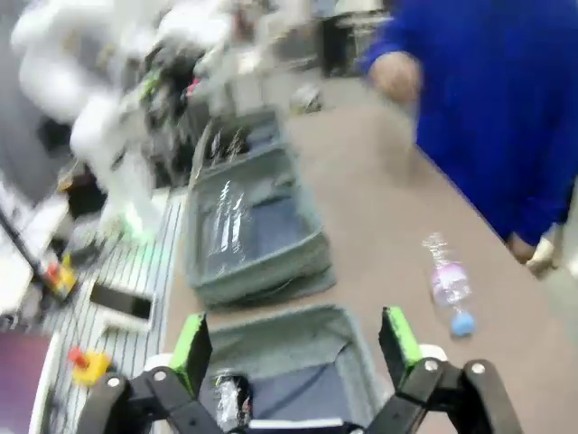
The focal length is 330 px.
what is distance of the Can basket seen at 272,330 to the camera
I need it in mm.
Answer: 393 mm
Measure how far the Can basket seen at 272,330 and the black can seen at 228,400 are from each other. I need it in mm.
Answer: 104 mm
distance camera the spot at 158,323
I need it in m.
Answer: 0.679 m
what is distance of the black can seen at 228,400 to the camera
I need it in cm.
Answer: 34.2 cm
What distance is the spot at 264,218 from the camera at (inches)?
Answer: 26.0 in
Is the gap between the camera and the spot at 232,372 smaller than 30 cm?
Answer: No
